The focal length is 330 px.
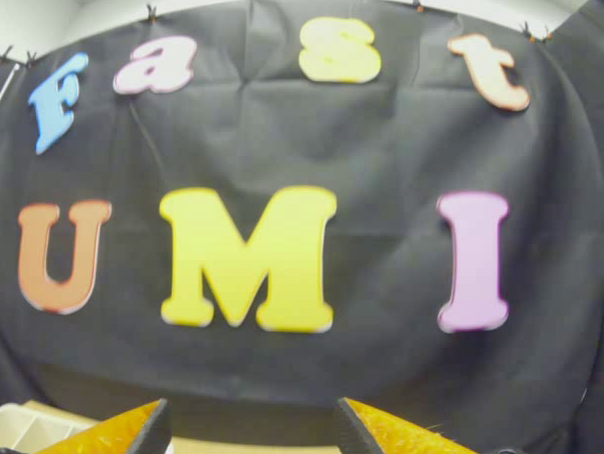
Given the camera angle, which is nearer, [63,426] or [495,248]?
[63,426]

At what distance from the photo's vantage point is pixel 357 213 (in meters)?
0.655

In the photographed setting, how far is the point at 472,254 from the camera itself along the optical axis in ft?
1.999

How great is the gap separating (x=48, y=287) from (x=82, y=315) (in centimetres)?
12.3

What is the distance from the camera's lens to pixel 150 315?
63.9 cm

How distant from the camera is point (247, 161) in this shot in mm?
681

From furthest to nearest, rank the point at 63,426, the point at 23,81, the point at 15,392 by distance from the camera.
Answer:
the point at 23,81
the point at 15,392
the point at 63,426

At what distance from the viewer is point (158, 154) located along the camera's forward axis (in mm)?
690

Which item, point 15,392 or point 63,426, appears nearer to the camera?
point 63,426

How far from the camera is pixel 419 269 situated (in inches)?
24.19

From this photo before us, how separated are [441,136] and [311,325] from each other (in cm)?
54.9

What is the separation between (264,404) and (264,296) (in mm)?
263

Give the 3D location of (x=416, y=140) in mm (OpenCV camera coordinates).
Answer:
(256, -224, 683)

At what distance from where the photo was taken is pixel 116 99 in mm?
700

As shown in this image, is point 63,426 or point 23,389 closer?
point 63,426

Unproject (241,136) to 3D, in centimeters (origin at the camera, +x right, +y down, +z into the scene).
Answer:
(-12.3, -22.9, 69.3)

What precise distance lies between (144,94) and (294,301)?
68.0 cm

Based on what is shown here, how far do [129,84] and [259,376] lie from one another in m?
0.874

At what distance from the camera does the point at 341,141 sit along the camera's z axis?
0.688 metres

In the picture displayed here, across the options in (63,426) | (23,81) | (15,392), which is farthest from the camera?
(23,81)

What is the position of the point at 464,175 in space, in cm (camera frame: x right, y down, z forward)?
(35.8, -14.3, 65.9)

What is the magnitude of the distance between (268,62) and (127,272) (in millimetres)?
657

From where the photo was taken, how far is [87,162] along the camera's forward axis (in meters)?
0.667
